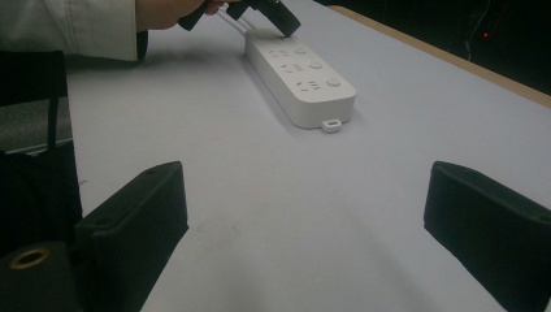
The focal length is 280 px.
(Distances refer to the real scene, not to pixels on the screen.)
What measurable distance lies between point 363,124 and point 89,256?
27.6 cm

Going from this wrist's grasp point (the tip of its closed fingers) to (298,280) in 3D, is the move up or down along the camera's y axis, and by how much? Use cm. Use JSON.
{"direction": "down", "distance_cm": 6.6}

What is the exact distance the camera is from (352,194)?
223 millimetres

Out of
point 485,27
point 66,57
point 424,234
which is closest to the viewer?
point 424,234

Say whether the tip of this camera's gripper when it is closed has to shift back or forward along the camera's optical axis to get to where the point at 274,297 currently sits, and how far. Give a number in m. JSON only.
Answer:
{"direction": "forward", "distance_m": 0.048}

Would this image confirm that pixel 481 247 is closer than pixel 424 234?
Yes

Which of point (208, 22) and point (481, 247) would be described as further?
point (208, 22)

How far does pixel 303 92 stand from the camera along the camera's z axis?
0.891ft

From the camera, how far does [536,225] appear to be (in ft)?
0.210

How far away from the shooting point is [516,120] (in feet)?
1.079

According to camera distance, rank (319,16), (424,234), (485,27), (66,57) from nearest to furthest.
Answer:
1. (424,234)
2. (66,57)
3. (319,16)
4. (485,27)

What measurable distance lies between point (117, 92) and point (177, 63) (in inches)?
3.63

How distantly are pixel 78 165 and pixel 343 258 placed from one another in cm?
21.1

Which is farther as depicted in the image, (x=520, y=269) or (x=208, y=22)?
(x=208, y=22)

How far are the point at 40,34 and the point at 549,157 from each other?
53.5cm

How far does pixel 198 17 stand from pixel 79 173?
236 mm

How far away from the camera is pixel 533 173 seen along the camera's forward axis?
10.15 inches

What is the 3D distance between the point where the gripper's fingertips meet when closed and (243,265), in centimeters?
8.8

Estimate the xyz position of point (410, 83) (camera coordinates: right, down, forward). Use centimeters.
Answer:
(18.1, -9.7, 37.4)

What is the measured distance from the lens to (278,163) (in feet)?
0.794

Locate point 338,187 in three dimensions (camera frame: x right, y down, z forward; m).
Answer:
(0.051, 0.025, 0.226)

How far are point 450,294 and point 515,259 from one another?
124 millimetres

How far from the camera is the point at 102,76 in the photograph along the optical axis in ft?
1.073

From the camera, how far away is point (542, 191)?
241 millimetres

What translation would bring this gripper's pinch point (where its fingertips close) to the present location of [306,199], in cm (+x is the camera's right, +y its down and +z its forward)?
(1.5, 2.4, 10.2)

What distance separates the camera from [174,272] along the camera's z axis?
166 mm

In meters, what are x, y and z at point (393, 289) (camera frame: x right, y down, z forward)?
(0.071, 0.080, 0.168)
